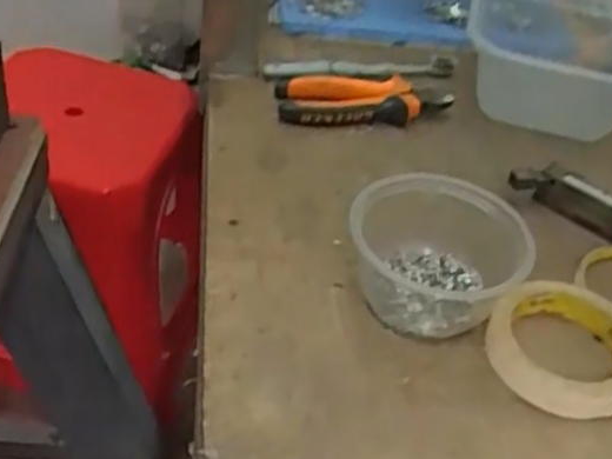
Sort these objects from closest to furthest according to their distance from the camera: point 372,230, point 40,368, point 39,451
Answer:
point 372,230, point 40,368, point 39,451

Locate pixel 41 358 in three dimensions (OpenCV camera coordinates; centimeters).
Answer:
(-27.4, 13.4, 90.0)

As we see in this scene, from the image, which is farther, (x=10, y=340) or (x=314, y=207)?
(x=10, y=340)

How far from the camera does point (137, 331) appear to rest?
117.6cm

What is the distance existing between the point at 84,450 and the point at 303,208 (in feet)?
1.82

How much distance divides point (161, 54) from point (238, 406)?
1.19m

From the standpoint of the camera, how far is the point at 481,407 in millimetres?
501

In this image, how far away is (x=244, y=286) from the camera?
56.5 centimetres

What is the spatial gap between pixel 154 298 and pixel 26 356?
0.26 m

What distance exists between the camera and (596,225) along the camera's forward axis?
2.102 ft

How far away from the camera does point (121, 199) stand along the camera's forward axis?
1009 millimetres

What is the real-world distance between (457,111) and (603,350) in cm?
25.8

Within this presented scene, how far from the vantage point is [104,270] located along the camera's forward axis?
1094 millimetres

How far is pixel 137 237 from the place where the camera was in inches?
40.91

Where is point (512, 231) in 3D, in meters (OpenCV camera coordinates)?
(0.137, 0.001, 0.566)

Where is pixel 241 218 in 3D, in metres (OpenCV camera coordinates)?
(-0.045, -0.008, 0.603)

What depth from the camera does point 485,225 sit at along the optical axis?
0.56 meters

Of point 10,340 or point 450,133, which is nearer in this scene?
point 450,133

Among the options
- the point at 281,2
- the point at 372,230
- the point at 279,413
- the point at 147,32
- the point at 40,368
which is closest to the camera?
the point at 279,413

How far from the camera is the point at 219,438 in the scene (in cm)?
46.6

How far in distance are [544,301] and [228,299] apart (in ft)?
0.68

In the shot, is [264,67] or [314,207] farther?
[264,67]

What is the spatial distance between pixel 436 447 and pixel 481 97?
0.35 metres
